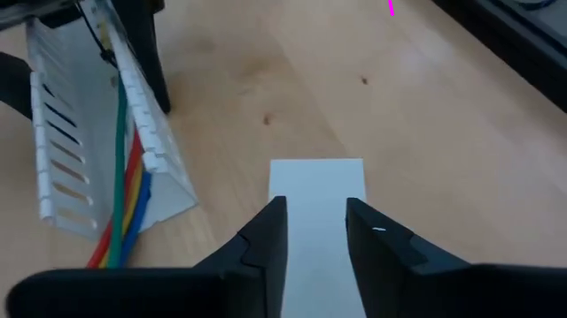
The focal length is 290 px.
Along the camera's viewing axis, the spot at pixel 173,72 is 22 cm out.
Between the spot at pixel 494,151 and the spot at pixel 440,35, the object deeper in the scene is the spot at pixel 440,35.
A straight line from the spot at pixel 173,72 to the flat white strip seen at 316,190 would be 14 cm long.
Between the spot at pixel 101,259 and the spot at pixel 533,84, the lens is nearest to the spot at pixel 101,259.
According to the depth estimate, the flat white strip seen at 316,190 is 16 cm from the camera.
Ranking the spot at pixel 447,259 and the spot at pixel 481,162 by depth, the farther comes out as the spot at pixel 481,162.
